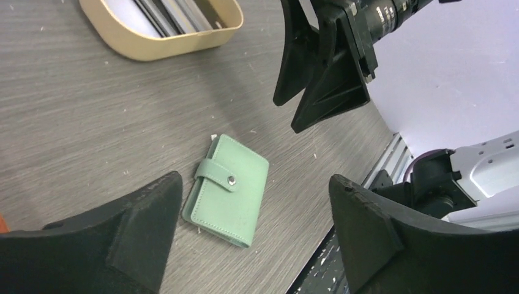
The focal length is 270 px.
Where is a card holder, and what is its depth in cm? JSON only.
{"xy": [222, 205], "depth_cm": 26.0}
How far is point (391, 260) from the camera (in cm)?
8.0
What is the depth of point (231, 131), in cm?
33.0
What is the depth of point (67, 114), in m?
0.219
